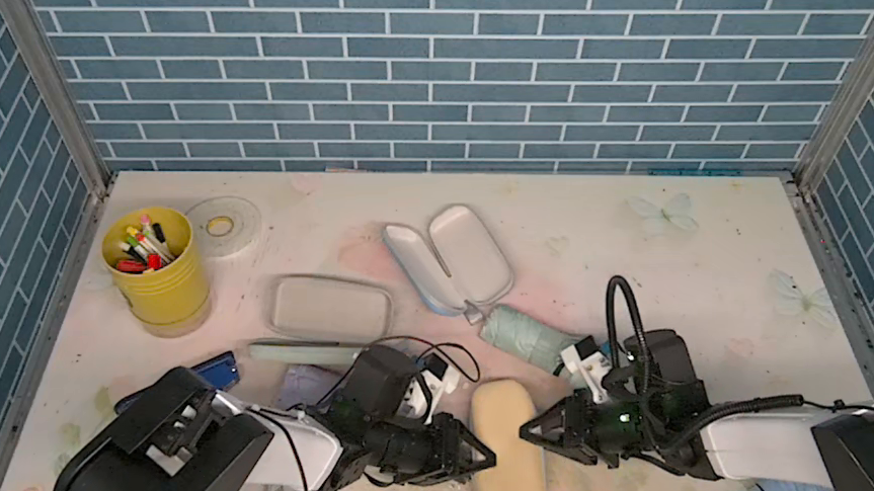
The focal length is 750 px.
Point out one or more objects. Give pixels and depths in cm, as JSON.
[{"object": "clear tape roll", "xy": [223, 227], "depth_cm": 116.5}]
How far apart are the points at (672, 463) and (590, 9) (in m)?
0.620
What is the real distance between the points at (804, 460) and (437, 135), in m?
0.776
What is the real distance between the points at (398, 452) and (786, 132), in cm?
84.2
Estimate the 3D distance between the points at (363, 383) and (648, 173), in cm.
72.6
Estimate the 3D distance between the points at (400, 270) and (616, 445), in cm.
39.4
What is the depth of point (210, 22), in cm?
105.5
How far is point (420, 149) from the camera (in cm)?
123.0
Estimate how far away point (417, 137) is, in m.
1.215
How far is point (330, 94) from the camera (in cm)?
114.8
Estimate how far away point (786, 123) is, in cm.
120.2
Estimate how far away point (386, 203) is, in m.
1.204
